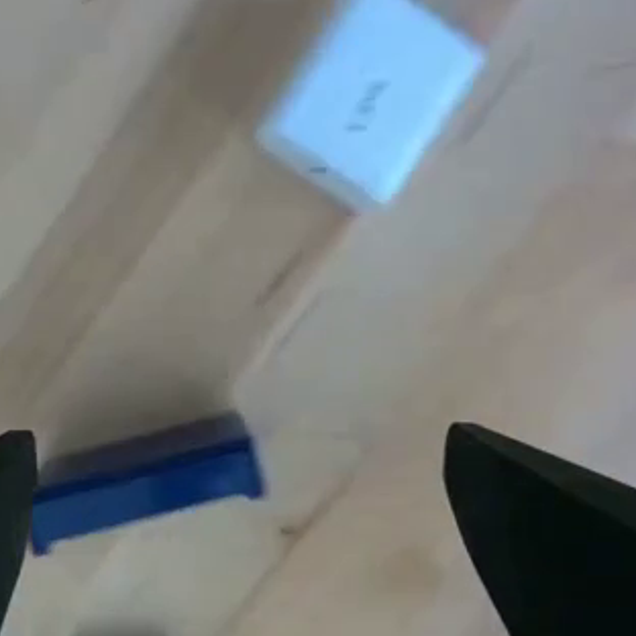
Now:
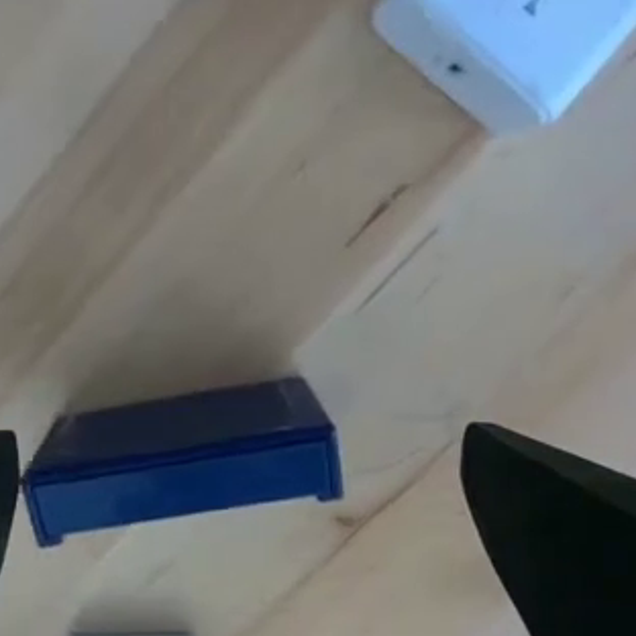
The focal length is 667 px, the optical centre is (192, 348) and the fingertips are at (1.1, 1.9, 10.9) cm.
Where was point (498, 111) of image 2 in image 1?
[353, 197]
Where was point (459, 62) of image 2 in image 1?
[316, 166]
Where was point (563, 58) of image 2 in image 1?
[385, 157]
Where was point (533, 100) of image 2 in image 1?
[368, 190]
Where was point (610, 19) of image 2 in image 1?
[413, 126]
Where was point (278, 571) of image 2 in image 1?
[236, 580]
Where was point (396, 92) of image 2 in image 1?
[280, 188]
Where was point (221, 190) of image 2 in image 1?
[160, 269]
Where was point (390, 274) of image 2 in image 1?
[294, 325]
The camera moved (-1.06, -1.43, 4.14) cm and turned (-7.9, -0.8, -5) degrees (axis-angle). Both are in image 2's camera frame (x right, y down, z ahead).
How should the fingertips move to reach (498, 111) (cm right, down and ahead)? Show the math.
Same point in image 1: (353, 197)
Lens distortion: small
With the camera's turn undone = (353, 197) rotated by (7.9, 0.8, 5) degrees = (387, 112)
Disparity in x = 387 − 498 = -111 px
Pixels from centre = 387 − 192 = 195 px
Depth = (focal length × move right − pixels from centre × move ahead) ÷ disparity = (667 × (-1.06) − 195 × 4.14) ÷ (-111) = (-707.02 − 807.3) ÷ (-111) = -1514.32 ÷ (-111) = 13.6 cm
Right of the camera = (x − centre x) × depth ÷ focal length = (498 − 192) × 13.6 ÷ 667 = 6.2 cm
Down from the camera = (y − centre y) × depth ÷ focal length = (111 − 348) × 13.6 ÷ 667 = -4.8 cm
Offset = (right, down, depth) − fingertips = (6.2, -4.8, 13.6) − (1.1, 1.9, 10.9) = (5.1, -6.7, 2.7) cm
Between the fingers? no
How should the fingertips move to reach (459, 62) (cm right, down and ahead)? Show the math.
Same point in image 1: (316, 166)
Lens distortion: small
With the camera's turn undone = (316, 166) rotated by (7.9, 0.8, 5) degrees = (352, 75)
Disparity in x = 352 − 459 = -107 px
Pixels from centre = 352 − 192 = 160 px
Depth = (focal length × move right − pixels from centre × move ahead) ÷ disparity = (667 × (-1.06) − 160 × 4.14) ÷ (-107) = (-707.02 − 662.4) ÷ (-107) = -1369.42 ÷ (-107) = 12.8 cm
Right of the camera = (x − centre x) × depth ÷ focal length = (459 − 192) × 12.8 ÷ 667 = 5.1 cm
Down from the camera = (y − centre y) × depth ÷ focal length = (62 − 348) × 12.8 ÷ 667 = -5.5 cm
Offset = (right, down, depth) − fingertips = (5.1, -5.5, 12.8) − (1.1, 1.9, 10.9) = (4.0, -7.4, 1.9) cm
Between the fingers? no
